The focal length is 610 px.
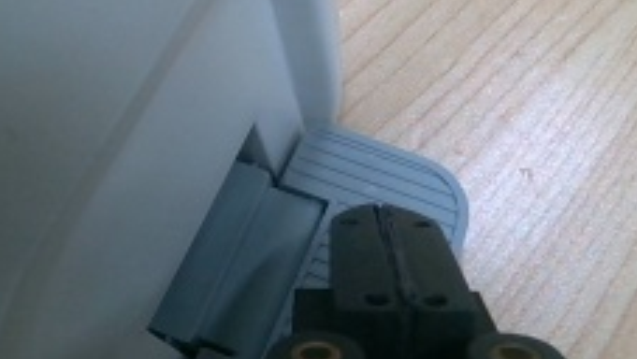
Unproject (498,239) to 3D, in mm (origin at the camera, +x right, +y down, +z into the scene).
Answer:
(38, 13, 127)

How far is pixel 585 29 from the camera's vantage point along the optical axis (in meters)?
0.150

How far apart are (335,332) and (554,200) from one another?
73 millimetres

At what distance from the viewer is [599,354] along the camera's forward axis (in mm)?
113

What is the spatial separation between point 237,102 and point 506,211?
0.213ft

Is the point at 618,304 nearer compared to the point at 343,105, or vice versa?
the point at 618,304

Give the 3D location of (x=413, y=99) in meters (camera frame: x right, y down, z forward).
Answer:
(0.023, -0.019, 0.147)

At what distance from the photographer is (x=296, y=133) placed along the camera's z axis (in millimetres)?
128

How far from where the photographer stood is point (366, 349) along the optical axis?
76 millimetres

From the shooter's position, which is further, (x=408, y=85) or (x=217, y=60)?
(x=408, y=85)

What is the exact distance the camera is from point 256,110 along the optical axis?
4.17 inches

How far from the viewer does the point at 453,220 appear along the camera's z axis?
0.411 ft

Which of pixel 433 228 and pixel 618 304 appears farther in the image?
pixel 618 304

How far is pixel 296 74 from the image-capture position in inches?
4.59

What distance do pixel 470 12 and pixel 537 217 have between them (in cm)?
5.8

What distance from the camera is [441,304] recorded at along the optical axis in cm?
7.8

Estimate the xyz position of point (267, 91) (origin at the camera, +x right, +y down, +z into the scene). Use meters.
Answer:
(-0.009, -0.015, 0.107)

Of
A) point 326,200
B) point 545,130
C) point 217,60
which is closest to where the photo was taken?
point 217,60

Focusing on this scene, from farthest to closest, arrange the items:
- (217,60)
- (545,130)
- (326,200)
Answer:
(545,130), (326,200), (217,60)

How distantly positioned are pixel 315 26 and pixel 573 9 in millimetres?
79

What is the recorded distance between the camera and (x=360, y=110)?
147 mm

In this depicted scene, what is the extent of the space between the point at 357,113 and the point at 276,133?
0.034 metres

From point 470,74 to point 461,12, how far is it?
0.019m
